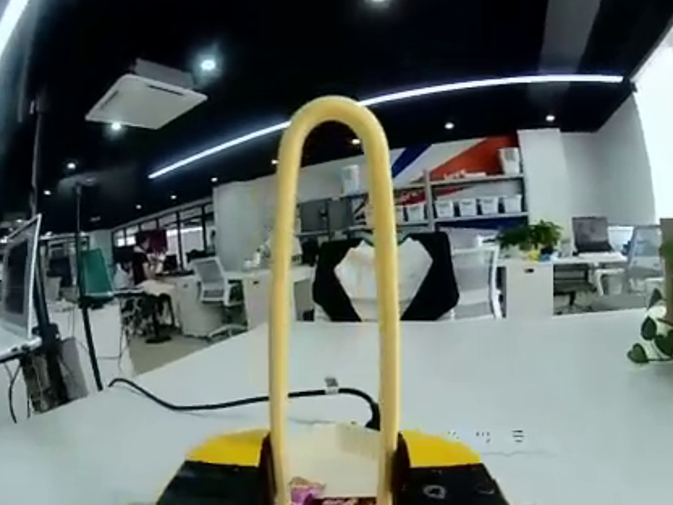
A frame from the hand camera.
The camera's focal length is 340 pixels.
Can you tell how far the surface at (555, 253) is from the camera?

2396mm

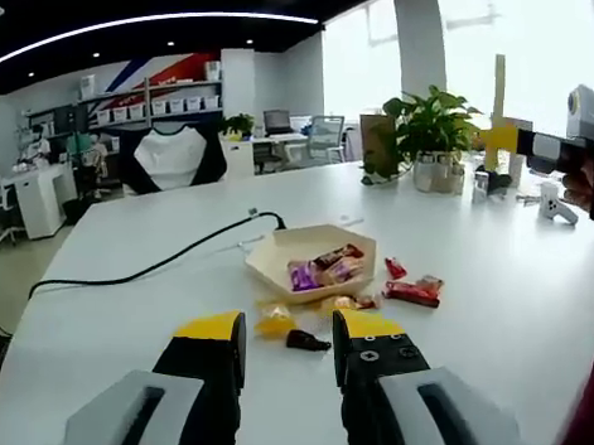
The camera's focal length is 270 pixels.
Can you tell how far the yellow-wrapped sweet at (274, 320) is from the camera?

293mm

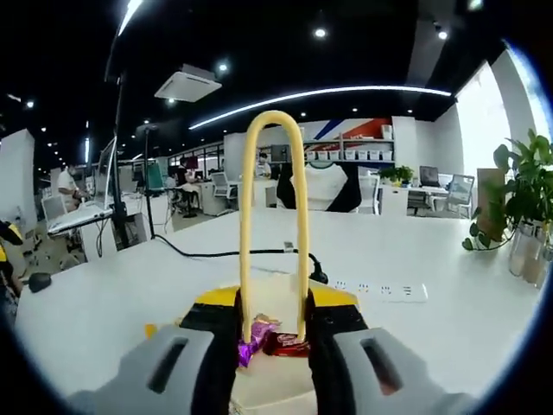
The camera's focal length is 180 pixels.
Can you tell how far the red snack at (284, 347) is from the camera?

151mm

